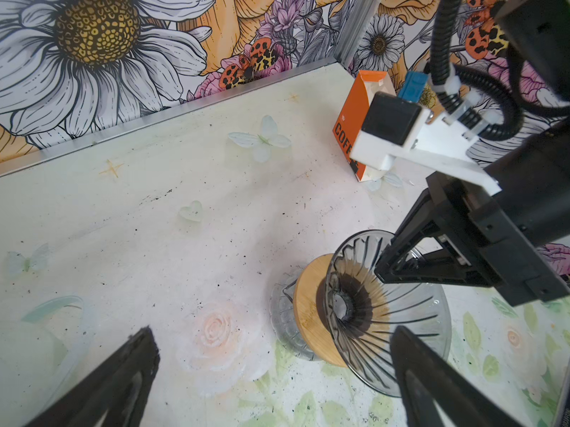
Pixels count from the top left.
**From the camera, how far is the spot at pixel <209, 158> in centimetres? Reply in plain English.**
Estimated at 40.5 cm.

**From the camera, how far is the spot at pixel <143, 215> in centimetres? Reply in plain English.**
Estimated at 33.6 cm.

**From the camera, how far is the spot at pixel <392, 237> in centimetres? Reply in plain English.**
Estimated at 21.9 cm.

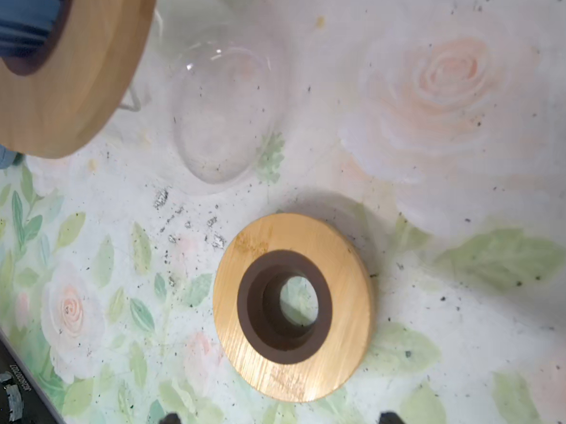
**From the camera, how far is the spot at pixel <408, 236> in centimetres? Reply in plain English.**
Estimated at 17.6 cm.

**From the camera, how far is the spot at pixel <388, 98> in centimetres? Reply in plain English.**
Estimated at 19.1 cm.

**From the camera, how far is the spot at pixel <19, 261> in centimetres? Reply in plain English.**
Estimated at 37.1 cm.

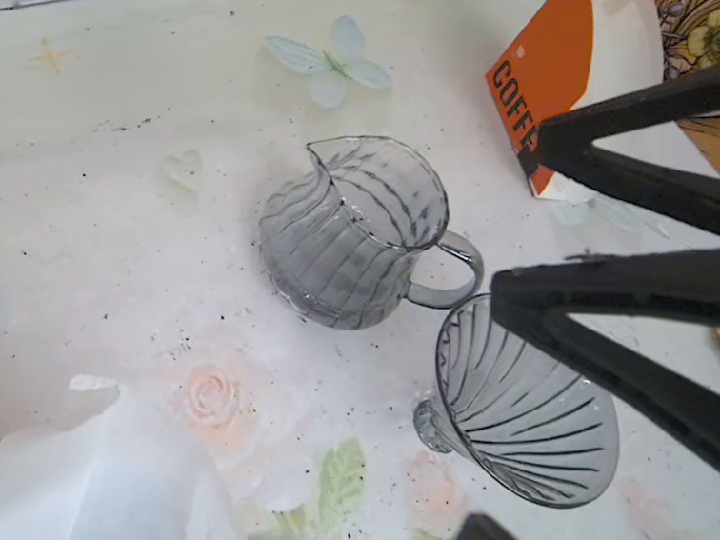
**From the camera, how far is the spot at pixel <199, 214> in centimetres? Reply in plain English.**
Estimated at 45.5 cm.

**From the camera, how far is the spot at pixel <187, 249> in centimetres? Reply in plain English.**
Estimated at 43.8 cm.

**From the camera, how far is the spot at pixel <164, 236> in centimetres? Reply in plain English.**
Estimated at 43.4 cm.

